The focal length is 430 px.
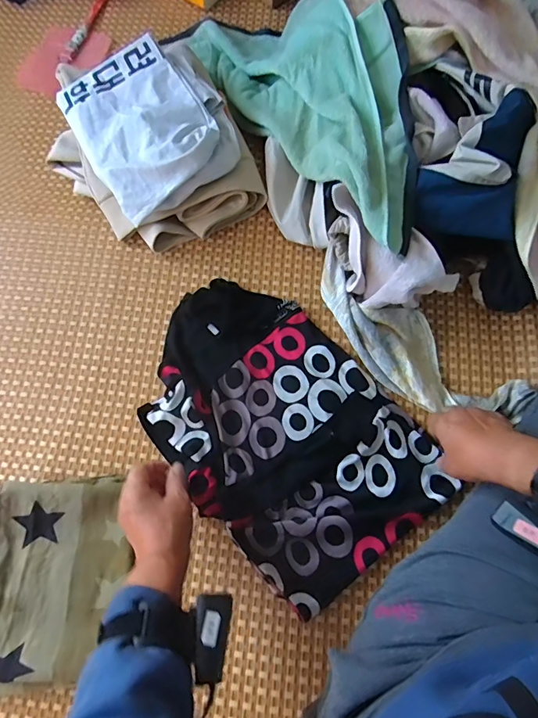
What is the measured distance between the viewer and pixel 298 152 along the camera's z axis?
0.62 metres

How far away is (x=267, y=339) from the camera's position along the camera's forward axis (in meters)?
0.60

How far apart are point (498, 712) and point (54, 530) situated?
1.627 feet

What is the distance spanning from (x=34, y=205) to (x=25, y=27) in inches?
15.16

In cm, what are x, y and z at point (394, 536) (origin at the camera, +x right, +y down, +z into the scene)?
(15.4, 21.8, 53.3)

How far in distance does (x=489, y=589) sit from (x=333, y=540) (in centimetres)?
17.7

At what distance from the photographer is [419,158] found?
0.57m

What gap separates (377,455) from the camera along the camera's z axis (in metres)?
0.56

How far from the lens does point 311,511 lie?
1.754 ft

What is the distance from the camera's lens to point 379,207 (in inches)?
20.71

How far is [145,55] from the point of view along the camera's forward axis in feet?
2.10

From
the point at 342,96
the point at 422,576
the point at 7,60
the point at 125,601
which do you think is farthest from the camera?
the point at 7,60

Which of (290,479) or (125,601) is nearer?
(125,601)

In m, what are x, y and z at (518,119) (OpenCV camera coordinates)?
(0.311, -0.298, 0.540)

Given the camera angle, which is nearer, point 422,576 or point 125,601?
point 125,601

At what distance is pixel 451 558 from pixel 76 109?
0.75 meters

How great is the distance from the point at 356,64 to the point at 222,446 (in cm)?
54.7

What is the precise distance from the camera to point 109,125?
0.61 m

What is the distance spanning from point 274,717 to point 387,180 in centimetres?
63.5

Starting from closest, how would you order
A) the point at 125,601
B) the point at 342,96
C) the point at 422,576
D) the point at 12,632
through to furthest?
the point at 125,601 < the point at 422,576 < the point at 12,632 < the point at 342,96

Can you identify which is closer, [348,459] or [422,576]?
[422,576]

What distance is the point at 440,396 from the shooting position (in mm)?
577

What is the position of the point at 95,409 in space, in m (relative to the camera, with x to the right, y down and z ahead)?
(-0.237, 0.069, 0.594)
